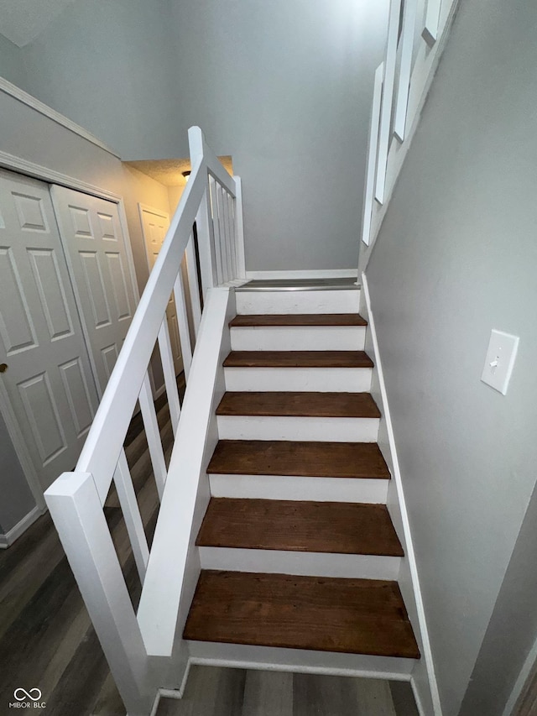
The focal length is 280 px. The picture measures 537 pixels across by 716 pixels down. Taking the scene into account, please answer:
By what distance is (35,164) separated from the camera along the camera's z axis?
65.9 inches

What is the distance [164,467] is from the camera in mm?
1029

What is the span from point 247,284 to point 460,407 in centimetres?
177

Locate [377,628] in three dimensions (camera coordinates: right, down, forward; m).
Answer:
(0.37, 0.92, 0.95)

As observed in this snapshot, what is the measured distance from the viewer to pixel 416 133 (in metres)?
0.96

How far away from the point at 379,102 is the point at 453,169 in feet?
3.44

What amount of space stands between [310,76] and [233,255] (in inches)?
63.1

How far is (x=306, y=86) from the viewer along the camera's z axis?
228 centimetres

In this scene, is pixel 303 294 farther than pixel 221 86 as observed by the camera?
No

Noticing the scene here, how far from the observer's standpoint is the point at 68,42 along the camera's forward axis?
215cm

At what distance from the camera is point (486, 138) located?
0.60 m

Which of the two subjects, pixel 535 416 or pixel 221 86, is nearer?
pixel 535 416

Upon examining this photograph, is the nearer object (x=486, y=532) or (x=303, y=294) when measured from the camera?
(x=486, y=532)

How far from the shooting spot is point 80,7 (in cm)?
212

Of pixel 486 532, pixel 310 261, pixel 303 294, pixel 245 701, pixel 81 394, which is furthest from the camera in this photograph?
pixel 310 261

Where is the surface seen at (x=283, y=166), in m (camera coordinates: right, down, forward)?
(0.13, -1.70, 2.48)

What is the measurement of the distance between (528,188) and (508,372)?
33 centimetres

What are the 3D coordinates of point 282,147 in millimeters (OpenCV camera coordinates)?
(121, -1839, 2434)

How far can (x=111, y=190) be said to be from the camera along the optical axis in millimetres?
2395

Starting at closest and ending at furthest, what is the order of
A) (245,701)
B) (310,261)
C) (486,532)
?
(486,532) < (245,701) < (310,261)

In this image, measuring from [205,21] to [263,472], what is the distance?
3389mm

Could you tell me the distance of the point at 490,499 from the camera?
59 cm

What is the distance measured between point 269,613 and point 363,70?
3.54 metres
